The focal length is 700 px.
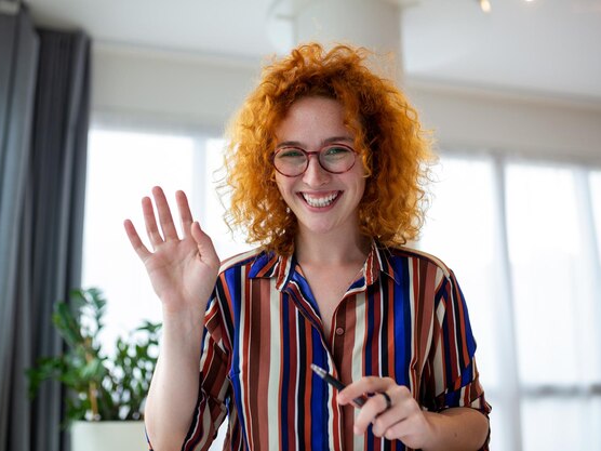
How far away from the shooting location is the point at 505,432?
4696 mm

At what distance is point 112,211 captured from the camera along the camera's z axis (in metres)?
4.12

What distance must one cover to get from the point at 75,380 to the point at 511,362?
2976 millimetres

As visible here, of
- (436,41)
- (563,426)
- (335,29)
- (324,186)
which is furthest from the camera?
(563,426)

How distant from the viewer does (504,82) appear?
4.90 meters

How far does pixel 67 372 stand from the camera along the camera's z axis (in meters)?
3.22

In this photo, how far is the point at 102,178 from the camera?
4.15 metres

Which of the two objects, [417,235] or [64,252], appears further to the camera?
[64,252]

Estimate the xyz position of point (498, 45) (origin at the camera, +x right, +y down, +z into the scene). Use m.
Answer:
(1.22, -1.10, 4.31)

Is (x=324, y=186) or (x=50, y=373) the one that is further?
(x=50, y=373)

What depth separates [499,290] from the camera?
4.87m

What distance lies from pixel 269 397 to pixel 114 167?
10.9 feet

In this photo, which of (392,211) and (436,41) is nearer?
(392,211)

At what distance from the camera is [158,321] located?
4.05 m

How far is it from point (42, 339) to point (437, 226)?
2.63 meters

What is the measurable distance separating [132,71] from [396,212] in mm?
3399

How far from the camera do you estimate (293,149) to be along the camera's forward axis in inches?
45.9

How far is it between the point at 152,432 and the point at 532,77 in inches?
171

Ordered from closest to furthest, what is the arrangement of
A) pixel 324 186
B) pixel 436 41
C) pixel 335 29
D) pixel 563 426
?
pixel 324 186 < pixel 335 29 < pixel 436 41 < pixel 563 426

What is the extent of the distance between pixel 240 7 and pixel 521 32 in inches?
65.7

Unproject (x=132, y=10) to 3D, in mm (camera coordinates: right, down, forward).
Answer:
(-921, -1178, 3816)

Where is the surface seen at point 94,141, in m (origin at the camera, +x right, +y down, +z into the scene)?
(-1.23, -0.50, 4.16)

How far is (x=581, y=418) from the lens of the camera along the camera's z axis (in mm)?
4951
